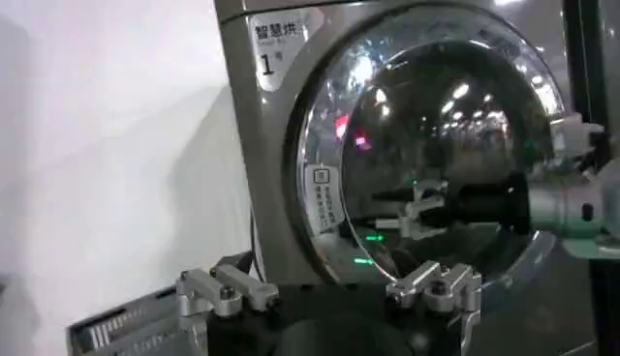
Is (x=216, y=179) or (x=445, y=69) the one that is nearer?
(x=445, y=69)

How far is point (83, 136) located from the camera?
1.351 metres

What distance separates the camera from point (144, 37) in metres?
1.402

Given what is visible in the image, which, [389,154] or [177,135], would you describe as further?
[177,135]

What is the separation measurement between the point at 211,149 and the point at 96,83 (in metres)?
0.552

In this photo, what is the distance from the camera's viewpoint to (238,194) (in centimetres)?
147.8

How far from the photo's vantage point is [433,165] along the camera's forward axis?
628 mm

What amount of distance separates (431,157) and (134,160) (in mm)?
1266

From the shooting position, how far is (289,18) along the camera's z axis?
20.83 inches

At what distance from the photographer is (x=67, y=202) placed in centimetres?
133.2

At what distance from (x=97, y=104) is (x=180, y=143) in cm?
37.6

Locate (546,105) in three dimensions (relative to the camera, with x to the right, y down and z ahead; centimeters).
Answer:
(45.5, -14.7, 61.1)

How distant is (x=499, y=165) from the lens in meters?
0.633

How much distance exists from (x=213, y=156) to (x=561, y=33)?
127.0 centimetres

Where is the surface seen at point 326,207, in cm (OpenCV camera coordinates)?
(2.7, 4.3, 54.5)

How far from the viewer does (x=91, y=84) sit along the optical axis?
4.457 ft

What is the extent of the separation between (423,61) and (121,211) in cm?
133.9

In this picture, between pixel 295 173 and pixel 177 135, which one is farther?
pixel 177 135

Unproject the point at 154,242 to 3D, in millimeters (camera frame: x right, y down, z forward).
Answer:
(-687, 265, 1400)

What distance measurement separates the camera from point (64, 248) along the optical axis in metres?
1.325

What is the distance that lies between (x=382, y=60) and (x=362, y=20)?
75mm
